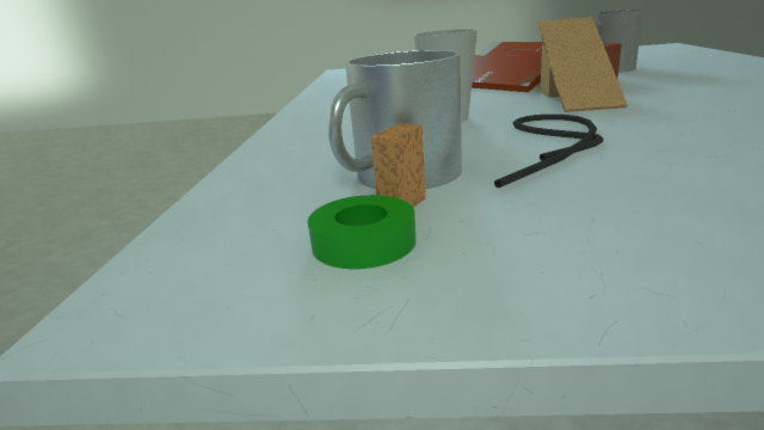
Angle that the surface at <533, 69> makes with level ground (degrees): 18
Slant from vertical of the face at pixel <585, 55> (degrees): 56
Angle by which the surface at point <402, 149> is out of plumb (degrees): 0
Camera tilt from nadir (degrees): 66
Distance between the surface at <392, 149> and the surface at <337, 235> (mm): 76
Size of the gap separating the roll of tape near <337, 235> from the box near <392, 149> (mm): 9
